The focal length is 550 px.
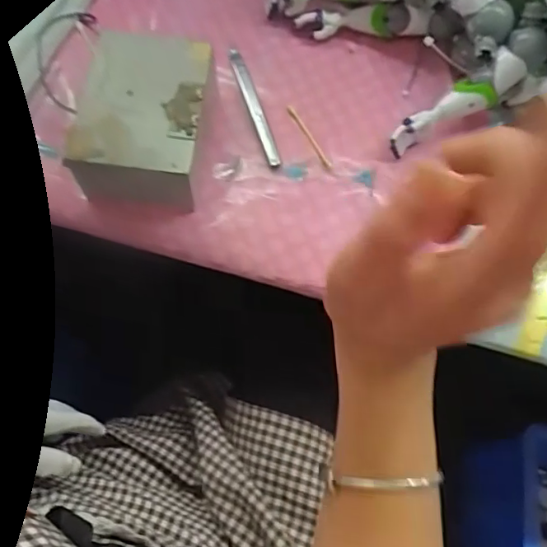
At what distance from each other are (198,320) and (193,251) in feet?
0.522

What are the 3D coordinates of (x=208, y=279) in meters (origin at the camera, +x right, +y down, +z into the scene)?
(-0.065, 0.006, 0.561)

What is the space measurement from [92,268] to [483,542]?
22.68 inches

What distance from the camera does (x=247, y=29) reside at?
0.511m

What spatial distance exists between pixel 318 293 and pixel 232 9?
0.936 feet

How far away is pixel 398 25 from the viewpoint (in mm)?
498

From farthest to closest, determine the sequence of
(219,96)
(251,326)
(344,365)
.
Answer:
(251,326) > (219,96) > (344,365)

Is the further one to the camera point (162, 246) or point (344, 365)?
point (162, 246)

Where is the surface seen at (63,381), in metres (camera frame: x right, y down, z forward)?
(-0.241, 0.123, 0.634)

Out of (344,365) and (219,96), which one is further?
(219,96)

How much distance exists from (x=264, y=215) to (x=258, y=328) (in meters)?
0.170

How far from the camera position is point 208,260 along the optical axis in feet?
1.462

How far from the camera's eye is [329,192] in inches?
18.16

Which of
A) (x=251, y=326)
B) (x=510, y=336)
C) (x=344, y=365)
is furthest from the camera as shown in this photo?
(x=251, y=326)

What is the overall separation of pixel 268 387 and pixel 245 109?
29.4cm

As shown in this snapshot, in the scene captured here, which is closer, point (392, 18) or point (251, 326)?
point (392, 18)

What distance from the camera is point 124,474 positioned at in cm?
54.5

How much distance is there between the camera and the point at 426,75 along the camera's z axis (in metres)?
0.499

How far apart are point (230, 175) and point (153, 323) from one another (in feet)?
0.708

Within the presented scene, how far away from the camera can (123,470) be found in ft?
1.792

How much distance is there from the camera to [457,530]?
29.71 inches

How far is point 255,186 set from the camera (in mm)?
459

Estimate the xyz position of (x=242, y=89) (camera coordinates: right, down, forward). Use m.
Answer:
(-0.027, -0.161, 0.486)
